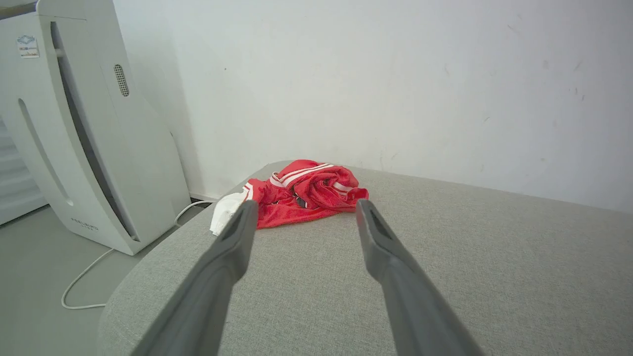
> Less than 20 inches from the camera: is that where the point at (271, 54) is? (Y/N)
N.
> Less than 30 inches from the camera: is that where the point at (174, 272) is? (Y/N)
Y.
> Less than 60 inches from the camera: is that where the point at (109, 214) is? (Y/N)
Y.
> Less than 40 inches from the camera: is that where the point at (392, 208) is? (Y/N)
Y.
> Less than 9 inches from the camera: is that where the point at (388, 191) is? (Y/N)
N.
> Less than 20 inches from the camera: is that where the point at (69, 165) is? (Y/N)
N.
